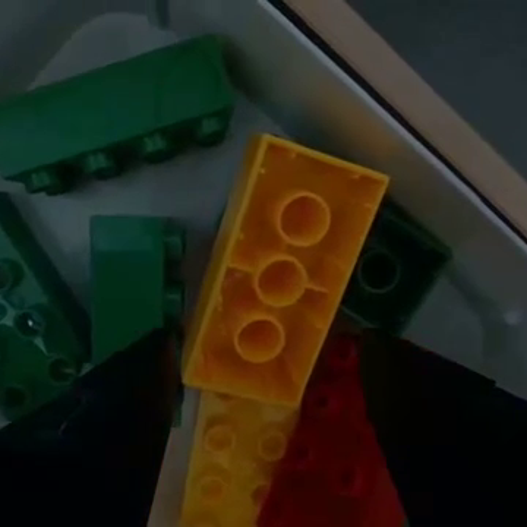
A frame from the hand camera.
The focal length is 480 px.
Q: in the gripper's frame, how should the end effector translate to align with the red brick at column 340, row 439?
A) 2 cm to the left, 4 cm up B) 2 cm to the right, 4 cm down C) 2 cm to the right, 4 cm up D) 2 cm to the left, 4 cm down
B)
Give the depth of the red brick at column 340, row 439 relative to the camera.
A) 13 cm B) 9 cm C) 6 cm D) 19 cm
A)
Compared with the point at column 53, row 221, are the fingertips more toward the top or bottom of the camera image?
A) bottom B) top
A)
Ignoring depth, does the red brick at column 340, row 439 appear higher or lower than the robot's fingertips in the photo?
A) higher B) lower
B)
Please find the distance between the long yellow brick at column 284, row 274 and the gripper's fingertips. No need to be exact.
2 cm.
